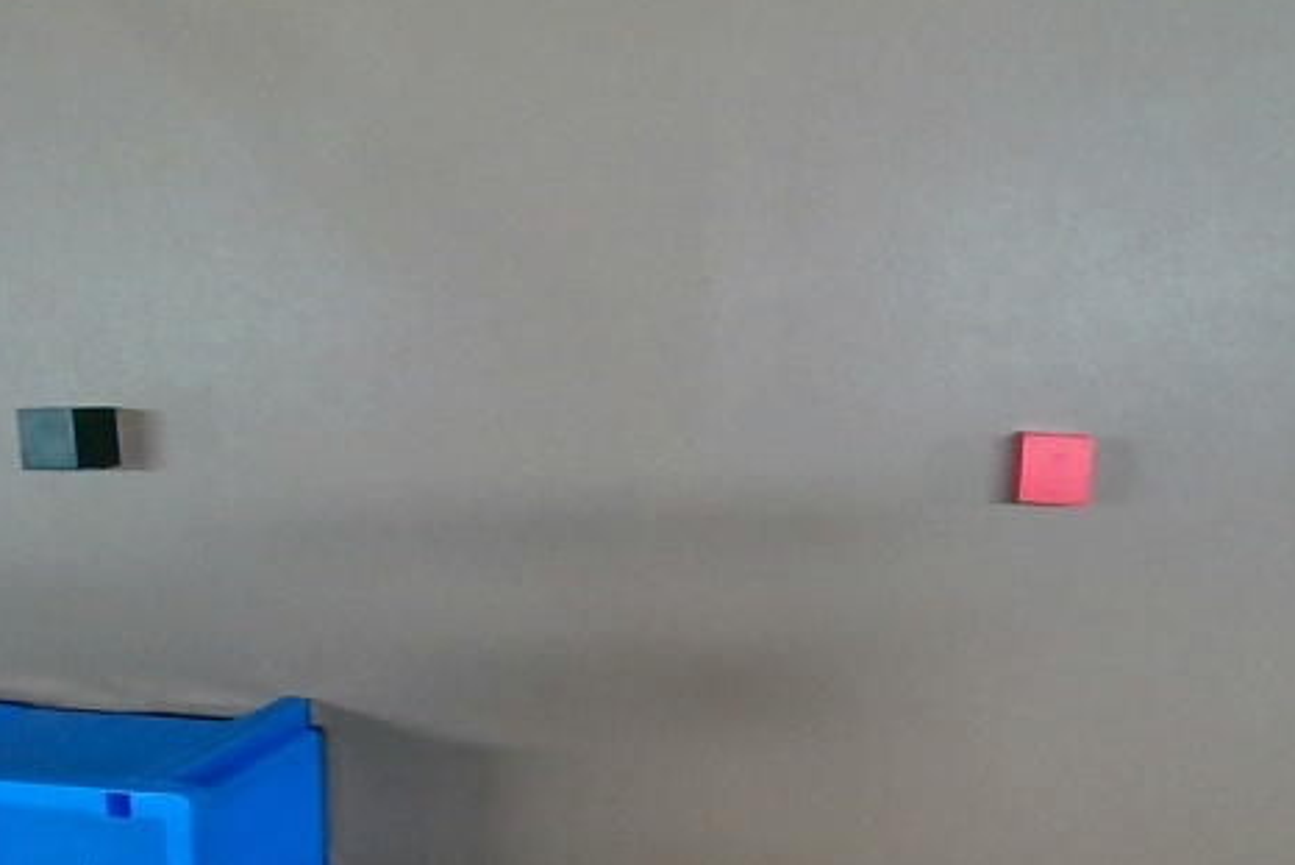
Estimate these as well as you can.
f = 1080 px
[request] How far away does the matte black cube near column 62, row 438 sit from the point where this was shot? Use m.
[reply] 0.599 m
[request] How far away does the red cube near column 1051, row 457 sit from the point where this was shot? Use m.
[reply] 0.563 m
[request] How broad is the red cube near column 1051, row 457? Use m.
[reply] 0.038 m
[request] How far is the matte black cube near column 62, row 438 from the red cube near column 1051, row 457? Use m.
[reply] 0.548 m
